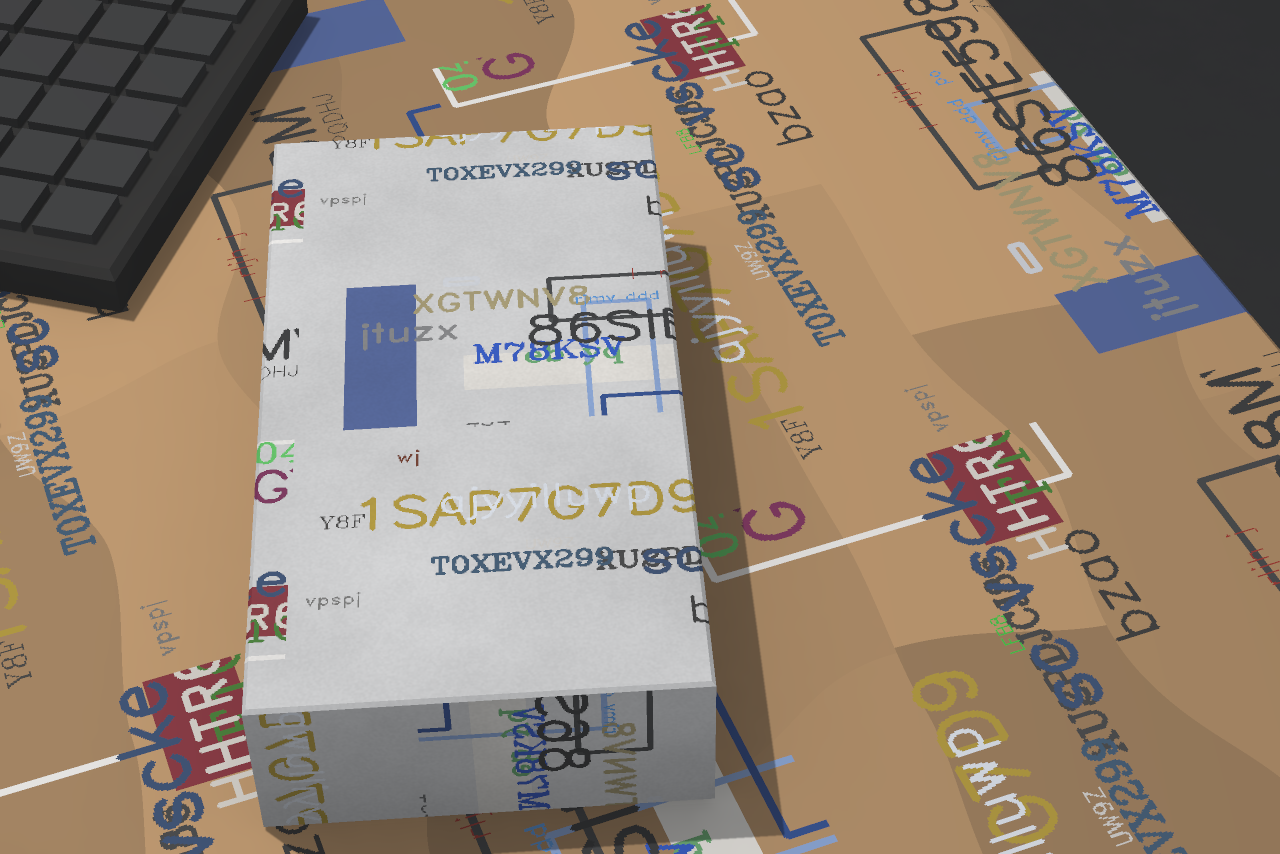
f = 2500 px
1. the depth at the spot at (1186, 137)?
The camera is 199.9 cm from the spot at (1186, 137).
2. what depth is the box at (473, 486) at
Close to 52.3 cm.
3. Are the camera and the spot at (1122, 414) separated by more than 90 cm?
no
4. Estimate the true distance between the spot at (1248, 174) and the box at (473, 486).
The distance is about 154.5 cm.
5. So how far away from us is the spot at (334, 137) in this picture?
I'd say 66.7 cm.
6. The spot at (522, 514) further away than the spot at (1248, 174)?
no
7. Where along the depth axis is the spot at (846, 743), counting from the camera?
52.0 cm.
